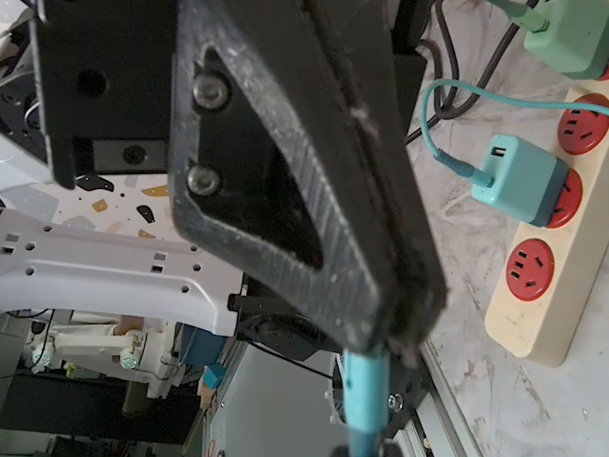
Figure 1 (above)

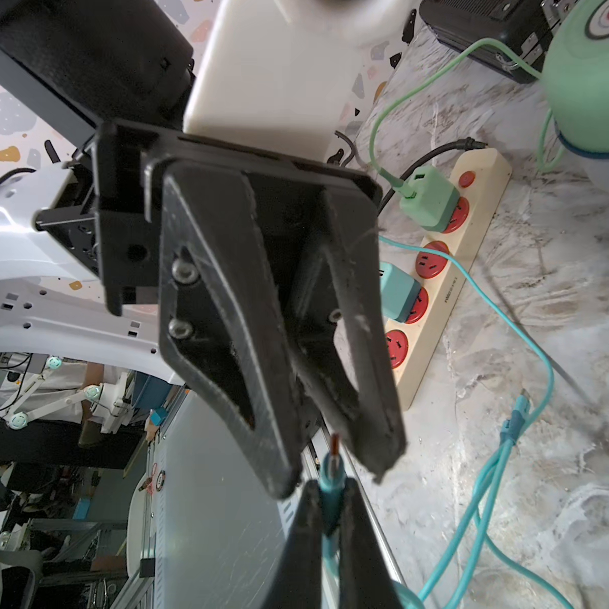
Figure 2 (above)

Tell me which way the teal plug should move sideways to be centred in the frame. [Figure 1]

left

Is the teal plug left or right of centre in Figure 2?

right

